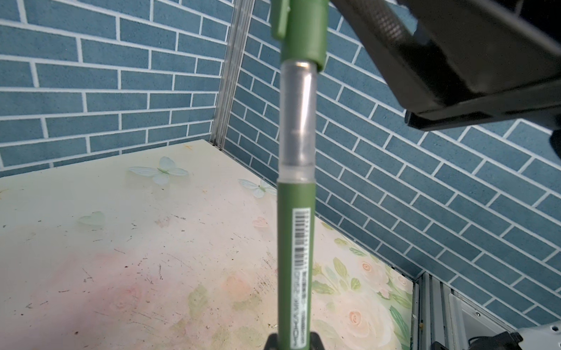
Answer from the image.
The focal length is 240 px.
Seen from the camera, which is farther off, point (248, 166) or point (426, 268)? point (248, 166)
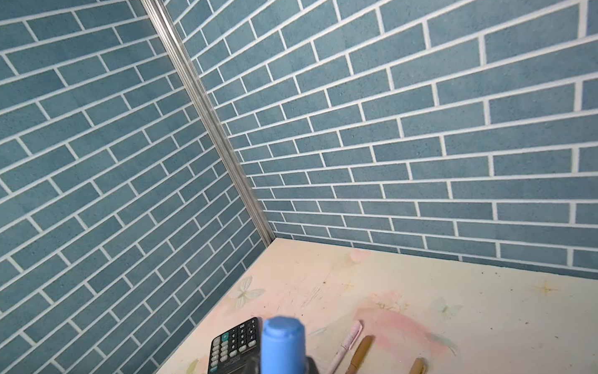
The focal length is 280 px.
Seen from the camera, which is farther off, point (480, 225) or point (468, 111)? point (480, 225)
